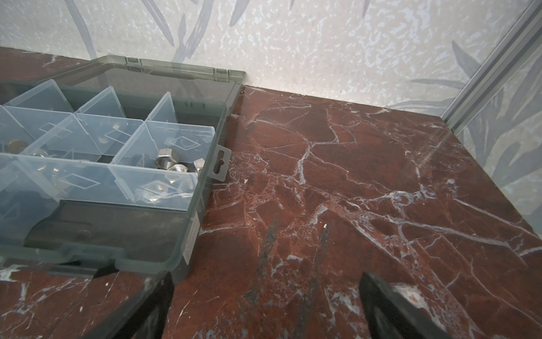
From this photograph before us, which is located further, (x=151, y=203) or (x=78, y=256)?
(x=151, y=203)

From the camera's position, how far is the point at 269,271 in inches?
6.70

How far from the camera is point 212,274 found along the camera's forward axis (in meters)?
0.165

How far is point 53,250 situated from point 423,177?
0.387m

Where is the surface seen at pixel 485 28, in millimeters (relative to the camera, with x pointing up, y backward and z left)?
(220, -316, -367)

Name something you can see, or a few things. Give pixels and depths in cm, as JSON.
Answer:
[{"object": "containers", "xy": [128, 146], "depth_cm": 17.6}]

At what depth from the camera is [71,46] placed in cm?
44.5

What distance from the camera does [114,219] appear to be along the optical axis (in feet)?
0.614

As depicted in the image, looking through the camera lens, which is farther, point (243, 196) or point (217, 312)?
point (243, 196)

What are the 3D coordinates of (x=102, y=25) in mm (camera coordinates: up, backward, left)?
(290, -405, 343)

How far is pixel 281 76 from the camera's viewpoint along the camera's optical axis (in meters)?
0.415

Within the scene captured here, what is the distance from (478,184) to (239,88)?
387mm

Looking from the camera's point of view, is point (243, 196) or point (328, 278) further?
point (243, 196)

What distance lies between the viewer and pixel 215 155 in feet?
0.621

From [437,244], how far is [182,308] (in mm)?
253

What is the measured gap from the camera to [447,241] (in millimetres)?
205

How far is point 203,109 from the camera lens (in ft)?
0.848

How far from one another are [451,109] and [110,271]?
0.574 metres
